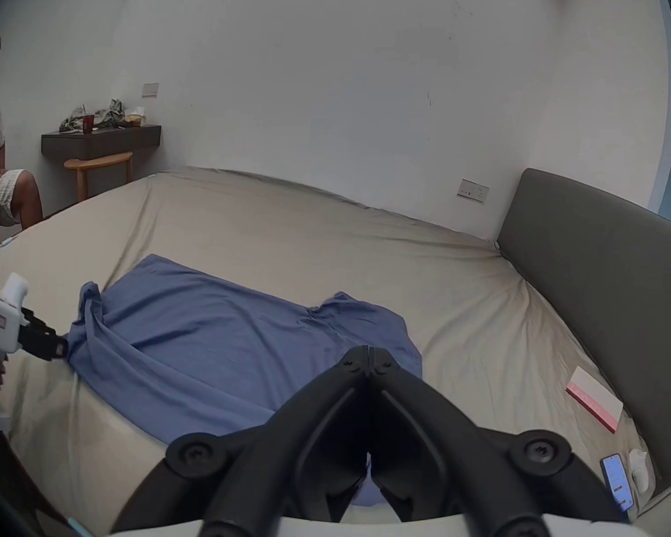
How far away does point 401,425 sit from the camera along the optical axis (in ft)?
0.229

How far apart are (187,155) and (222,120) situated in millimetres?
348

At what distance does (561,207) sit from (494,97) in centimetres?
69.8

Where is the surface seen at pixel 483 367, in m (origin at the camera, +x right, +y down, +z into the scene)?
(0.319, 0.229, 0.464)

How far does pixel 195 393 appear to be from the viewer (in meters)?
0.321

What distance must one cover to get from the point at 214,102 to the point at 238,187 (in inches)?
23.87

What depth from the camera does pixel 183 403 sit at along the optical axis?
11.78 inches

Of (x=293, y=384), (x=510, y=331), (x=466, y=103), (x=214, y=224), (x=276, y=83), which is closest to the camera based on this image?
(x=293, y=384)

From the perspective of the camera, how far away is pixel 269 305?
529 mm

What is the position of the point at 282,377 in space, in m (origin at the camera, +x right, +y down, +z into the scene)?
(-0.090, 0.181, 0.388)

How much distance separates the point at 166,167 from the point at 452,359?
74.97 inches

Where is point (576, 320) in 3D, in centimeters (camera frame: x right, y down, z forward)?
(83.3, 21.2, 59.2)

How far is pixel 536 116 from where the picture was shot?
0.915 meters

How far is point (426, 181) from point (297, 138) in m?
0.741

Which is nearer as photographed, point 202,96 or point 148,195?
point 148,195

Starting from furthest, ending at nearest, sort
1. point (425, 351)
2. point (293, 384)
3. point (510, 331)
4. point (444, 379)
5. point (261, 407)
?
point (510, 331)
point (425, 351)
point (444, 379)
point (293, 384)
point (261, 407)

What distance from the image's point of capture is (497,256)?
110.6 cm

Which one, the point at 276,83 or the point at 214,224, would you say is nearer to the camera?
the point at 214,224

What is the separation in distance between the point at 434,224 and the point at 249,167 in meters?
1.123

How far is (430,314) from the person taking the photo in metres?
0.604

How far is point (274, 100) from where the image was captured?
112.4cm

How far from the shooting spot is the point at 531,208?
3.181 ft

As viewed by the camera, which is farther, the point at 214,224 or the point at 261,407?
the point at 214,224
